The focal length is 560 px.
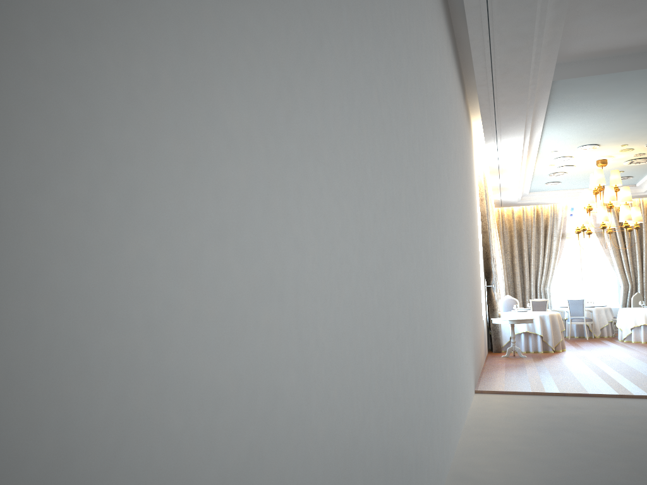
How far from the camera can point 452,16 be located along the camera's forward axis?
6694mm

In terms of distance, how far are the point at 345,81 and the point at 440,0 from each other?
4092mm

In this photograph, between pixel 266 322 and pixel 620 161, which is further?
pixel 620 161

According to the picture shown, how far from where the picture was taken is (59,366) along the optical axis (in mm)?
618

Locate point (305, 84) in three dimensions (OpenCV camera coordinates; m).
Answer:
(-0.05, -0.41, 1.46)

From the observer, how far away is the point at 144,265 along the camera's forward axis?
30.4 inches

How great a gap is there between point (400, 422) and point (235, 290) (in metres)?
1.67

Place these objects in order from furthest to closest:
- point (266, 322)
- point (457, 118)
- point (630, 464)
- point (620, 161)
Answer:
point (620, 161) > point (457, 118) > point (630, 464) > point (266, 322)

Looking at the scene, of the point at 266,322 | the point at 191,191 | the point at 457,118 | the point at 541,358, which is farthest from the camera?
the point at 541,358

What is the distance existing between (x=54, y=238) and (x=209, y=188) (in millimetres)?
360

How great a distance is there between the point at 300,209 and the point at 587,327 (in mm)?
16205

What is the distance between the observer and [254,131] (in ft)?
3.76

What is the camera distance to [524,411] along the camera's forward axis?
614 centimetres

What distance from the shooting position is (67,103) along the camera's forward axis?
0.65 metres

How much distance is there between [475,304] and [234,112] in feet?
26.1

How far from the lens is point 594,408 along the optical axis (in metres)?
6.23

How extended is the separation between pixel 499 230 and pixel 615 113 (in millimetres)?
8684

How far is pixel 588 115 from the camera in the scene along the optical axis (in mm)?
9747

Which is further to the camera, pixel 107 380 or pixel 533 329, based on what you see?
pixel 533 329

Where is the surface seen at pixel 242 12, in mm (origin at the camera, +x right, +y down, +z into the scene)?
(-161, -460, 1119)

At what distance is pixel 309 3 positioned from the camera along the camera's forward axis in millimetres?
1534

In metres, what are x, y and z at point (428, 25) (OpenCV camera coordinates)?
(0.80, -1.66, 4.28)
